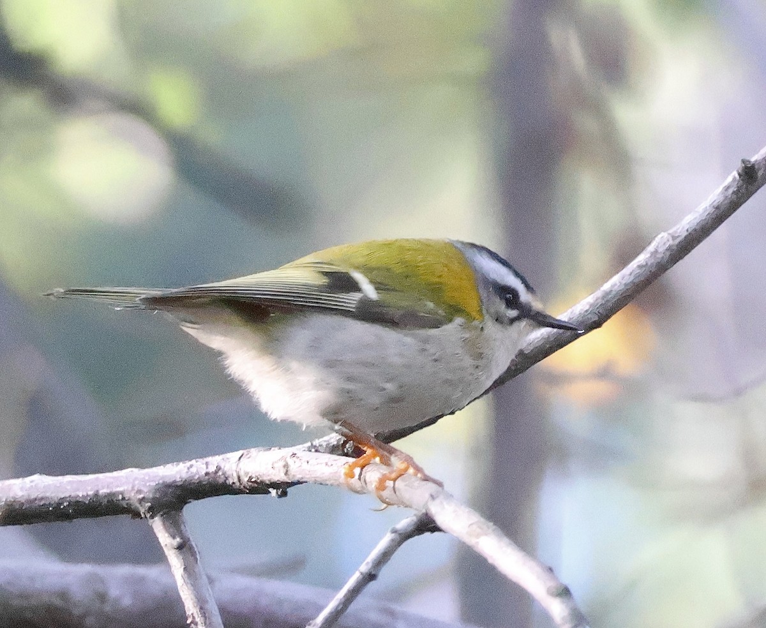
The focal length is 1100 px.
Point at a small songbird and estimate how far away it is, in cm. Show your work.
Position in the image: (359, 334)
Edges: (52, 292), (581, 330)
Span in the image = √((581 - 52)² + (330 - 292)²) = 530 px
True span ≈ 9.0 cm
Distance from the camera = focal length · true span / span in the image = 1100 · 9.0 / 530 = 18.7 cm
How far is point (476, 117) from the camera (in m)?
0.258
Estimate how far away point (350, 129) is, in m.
0.259
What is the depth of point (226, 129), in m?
0.256
